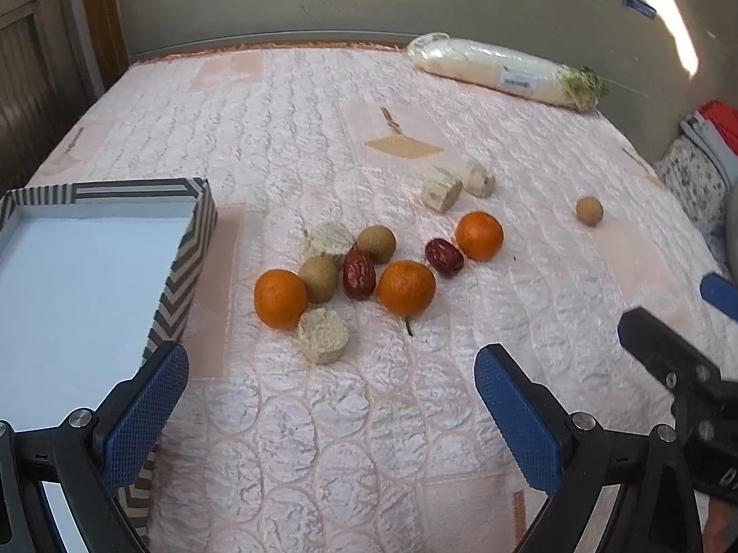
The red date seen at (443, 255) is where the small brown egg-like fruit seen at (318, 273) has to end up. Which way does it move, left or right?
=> right
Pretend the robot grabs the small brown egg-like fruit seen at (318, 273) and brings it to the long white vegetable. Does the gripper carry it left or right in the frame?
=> right
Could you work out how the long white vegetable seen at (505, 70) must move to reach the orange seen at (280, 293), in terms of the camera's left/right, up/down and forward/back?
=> left 10.8 inches, down 11.0 inches and back 8.7 inches
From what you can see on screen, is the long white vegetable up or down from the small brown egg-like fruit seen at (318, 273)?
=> up
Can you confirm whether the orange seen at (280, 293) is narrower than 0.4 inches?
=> no
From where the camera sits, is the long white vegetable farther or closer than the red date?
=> farther
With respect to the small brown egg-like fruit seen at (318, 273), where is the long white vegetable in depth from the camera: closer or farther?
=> farther
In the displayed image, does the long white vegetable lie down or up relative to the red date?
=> up
